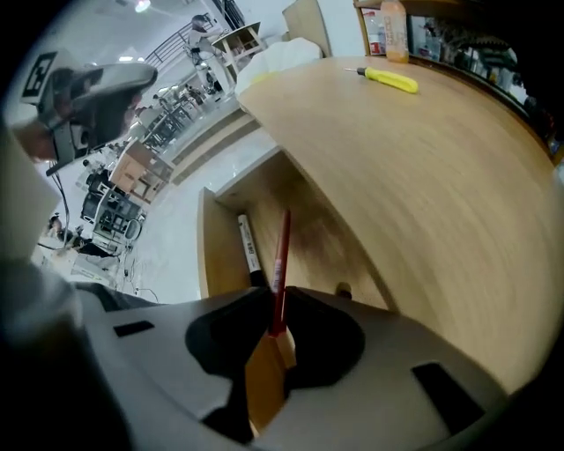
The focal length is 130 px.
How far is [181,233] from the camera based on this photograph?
93.5cm

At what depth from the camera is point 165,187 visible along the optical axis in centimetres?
156.4

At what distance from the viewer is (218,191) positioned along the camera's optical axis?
0.20 meters

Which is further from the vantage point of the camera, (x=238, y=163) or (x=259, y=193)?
(x=238, y=163)

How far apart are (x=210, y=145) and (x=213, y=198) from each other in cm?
140.9

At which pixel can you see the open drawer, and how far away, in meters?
(211, 263), 0.139 meters

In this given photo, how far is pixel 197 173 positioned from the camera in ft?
4.03

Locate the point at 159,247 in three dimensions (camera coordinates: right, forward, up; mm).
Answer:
(-1154, 1010, -230)

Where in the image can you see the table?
(424, 194)

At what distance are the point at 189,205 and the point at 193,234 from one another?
34.7cm

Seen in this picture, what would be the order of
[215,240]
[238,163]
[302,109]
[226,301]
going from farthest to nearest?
[238,163]
[215,240]
[302,109]
[226,301]

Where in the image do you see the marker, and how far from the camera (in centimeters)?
(248, 250), 19.7 centimeters

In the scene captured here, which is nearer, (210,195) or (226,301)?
(226,301)

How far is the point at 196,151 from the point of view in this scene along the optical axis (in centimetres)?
128.6

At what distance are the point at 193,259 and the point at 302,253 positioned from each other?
2.898 feet

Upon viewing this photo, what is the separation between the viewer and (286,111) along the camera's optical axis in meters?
0.13

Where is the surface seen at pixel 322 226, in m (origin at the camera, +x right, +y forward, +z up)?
(0.057, 0.178, -0.005)

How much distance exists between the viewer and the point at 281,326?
0.321ft

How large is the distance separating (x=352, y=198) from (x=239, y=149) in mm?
1302

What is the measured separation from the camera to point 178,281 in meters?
0.76
